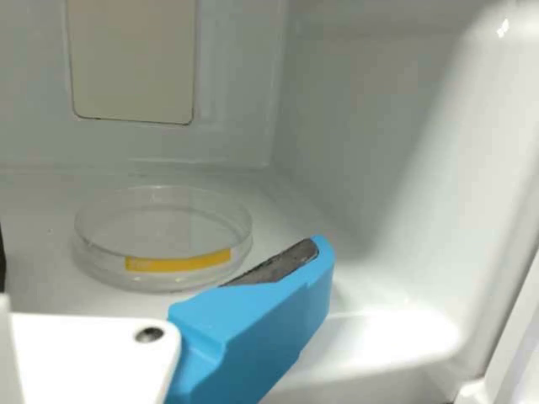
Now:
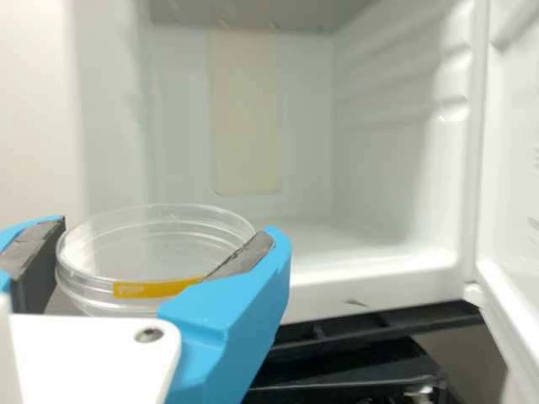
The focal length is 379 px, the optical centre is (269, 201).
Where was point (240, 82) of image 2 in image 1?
out of view
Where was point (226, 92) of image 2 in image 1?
out of view
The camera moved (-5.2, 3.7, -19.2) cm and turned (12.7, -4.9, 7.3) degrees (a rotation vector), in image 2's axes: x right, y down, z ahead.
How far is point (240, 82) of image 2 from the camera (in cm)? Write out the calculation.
In image 1: out of view, so can't triangulate
Depth: about 51.1 cm
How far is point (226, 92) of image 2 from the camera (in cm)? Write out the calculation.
In image 1: out of view, so can't triangulate
Depth: about 51.0 cm
